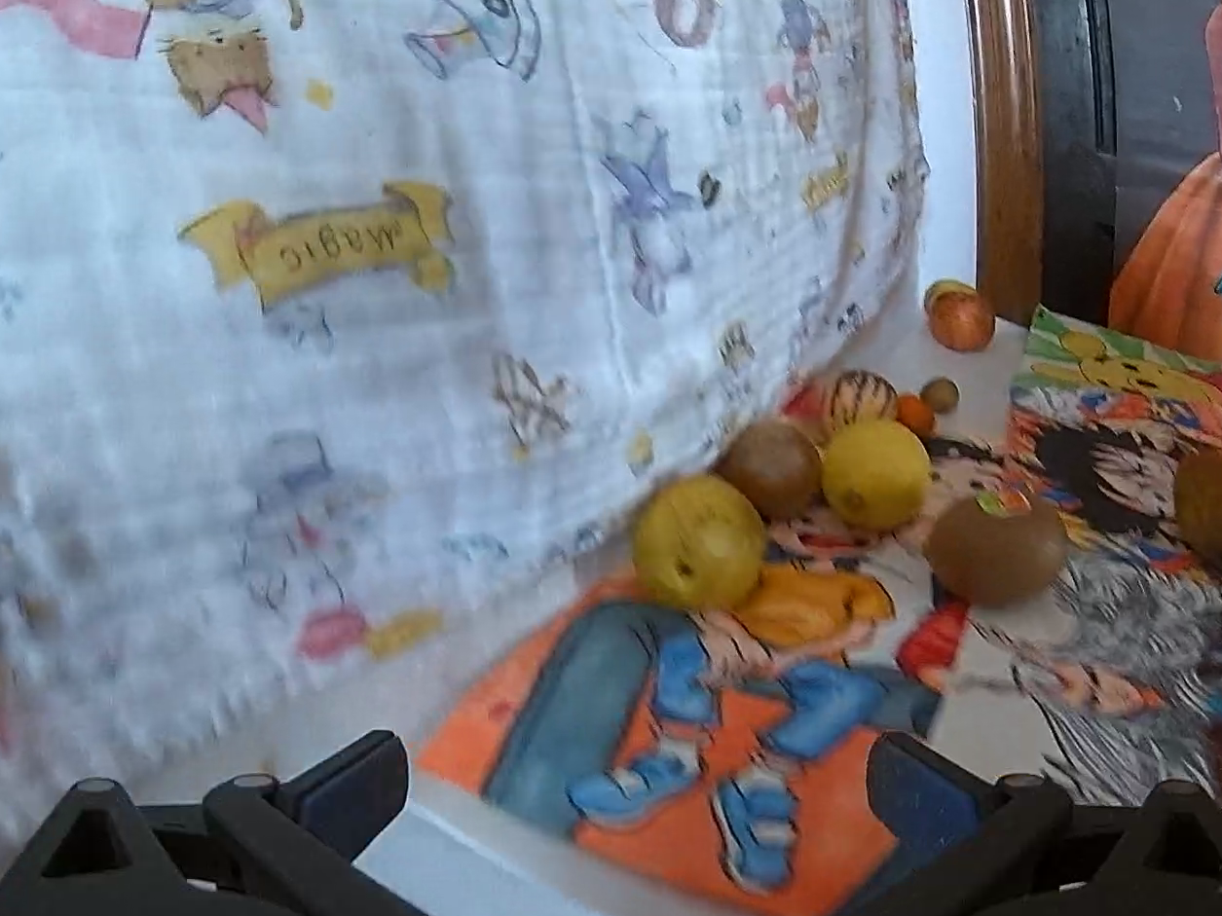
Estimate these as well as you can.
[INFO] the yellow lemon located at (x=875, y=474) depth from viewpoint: 32 centimetres
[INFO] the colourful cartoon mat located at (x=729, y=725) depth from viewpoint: 23 centimetres
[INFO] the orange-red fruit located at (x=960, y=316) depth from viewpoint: 60 centimetres
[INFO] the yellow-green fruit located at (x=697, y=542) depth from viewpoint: 26 centimetres
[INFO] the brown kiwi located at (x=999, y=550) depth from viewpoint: 26 centimetres
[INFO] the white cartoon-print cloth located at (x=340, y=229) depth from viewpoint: 14 centimetres
